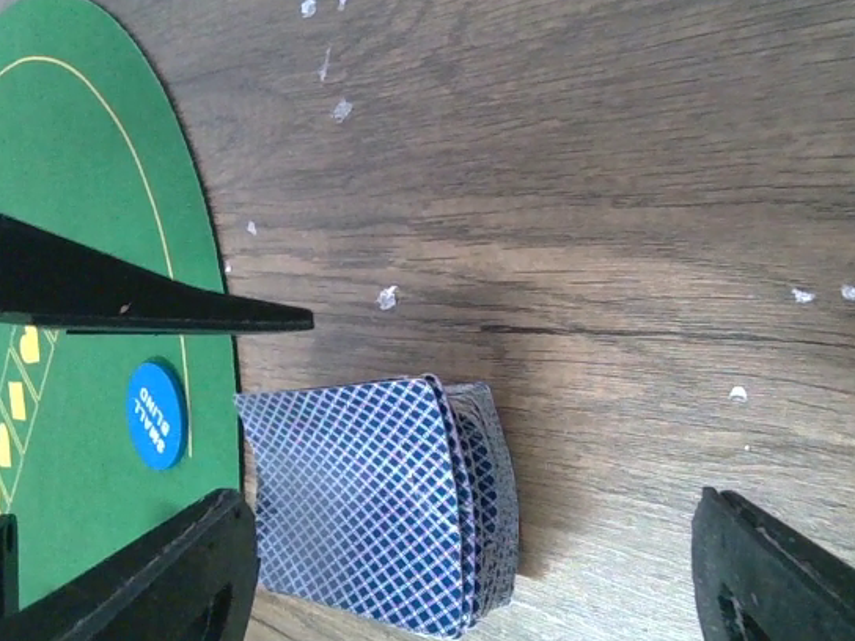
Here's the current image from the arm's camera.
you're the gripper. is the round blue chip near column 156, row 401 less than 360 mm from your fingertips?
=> yes
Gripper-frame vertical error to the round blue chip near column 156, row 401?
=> down: 84 mm
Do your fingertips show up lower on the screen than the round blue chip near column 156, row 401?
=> yes
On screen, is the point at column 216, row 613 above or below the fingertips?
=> below
